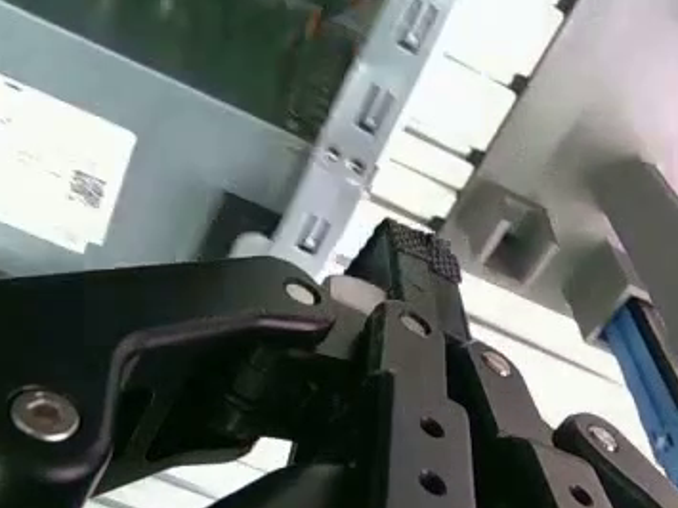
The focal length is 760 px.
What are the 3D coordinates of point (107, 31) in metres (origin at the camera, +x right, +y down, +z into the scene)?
(-0.062, -0.060, 0.210)

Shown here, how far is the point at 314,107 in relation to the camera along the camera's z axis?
226 mm

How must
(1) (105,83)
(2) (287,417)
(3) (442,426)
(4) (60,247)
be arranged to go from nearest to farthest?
(3) (442,426) → (2) (287,417) → (1) (105,83) → (4) (60,247)

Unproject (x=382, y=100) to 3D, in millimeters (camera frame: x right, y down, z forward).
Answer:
(11, -37, 185)

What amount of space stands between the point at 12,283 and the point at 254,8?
0.748 feet

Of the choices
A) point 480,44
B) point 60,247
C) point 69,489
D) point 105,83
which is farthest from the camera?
point 480,44

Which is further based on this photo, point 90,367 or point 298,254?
point 298,254

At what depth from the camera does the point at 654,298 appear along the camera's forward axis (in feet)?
0.937

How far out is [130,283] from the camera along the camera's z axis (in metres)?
0.099

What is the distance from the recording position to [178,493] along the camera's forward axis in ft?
1.610

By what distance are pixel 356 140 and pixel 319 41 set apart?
0.098 m

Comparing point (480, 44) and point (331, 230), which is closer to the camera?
point (331, 230)

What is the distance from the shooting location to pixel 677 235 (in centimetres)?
29.6

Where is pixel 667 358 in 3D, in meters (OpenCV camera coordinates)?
(0.139, 0.044, 0.315)

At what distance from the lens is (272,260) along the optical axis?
122mm

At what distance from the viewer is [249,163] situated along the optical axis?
8.27 inches

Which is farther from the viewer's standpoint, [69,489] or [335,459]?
[335,459]

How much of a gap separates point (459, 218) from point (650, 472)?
0.887ft

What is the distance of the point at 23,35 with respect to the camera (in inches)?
7.82

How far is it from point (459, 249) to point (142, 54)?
0.218 metres

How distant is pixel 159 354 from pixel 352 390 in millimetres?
31

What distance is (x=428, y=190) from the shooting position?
380mm
